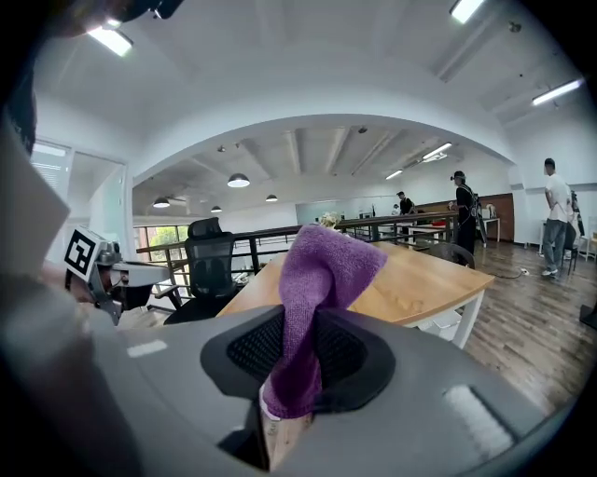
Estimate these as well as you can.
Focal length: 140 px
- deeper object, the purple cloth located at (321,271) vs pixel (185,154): pixel (185,154)
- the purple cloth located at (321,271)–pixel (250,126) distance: 176.8 cm
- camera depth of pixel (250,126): 124.9 cm
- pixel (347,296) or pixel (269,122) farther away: pixel (269,122)
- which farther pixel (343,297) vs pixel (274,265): pixel (274,265)
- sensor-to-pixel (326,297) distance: 10.1 cm
